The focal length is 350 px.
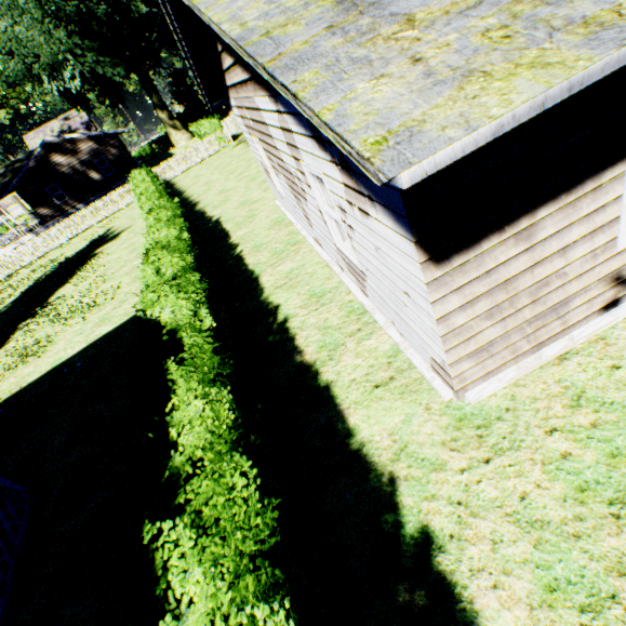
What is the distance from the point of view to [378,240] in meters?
3.71

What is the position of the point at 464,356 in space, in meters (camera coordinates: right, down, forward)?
(1.65, 0.47, 3.81)

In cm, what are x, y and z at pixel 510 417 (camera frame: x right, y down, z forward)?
(223, 118, 395)

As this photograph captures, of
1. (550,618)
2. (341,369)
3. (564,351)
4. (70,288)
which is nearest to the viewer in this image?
(550,618)

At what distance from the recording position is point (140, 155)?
176 ft

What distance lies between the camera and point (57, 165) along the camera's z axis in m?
31.0

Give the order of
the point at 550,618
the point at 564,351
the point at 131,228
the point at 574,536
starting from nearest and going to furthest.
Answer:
the point at 550,618, the point at 574,536, the point at 564,351, the point at 131,228

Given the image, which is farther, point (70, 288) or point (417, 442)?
point (70, 288)

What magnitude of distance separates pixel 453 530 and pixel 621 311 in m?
3.18

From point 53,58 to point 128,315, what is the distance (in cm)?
3562

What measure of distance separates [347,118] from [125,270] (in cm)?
1523

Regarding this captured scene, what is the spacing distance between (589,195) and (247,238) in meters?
9.53

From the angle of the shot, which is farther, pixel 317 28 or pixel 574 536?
pixel 574 536

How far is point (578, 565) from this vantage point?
2896mm

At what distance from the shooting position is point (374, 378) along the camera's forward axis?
201 inches

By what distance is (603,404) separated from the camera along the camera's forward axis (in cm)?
367

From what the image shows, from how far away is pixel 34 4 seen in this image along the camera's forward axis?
2519 centimetres

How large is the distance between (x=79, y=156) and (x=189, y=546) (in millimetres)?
38891

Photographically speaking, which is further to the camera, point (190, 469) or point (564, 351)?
point (564, 351)

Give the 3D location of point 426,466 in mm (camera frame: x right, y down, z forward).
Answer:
(1274, 1722, 3929)

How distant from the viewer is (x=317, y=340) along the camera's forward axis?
624cm

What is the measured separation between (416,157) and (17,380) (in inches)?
532

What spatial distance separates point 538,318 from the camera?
3.86 meters
